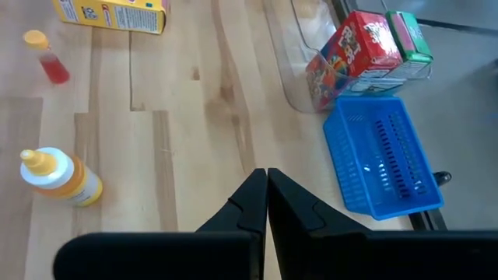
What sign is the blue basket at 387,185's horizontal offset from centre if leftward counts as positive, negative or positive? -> Negative.
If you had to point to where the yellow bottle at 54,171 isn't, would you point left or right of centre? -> Right.
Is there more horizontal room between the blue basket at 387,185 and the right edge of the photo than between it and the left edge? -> No.
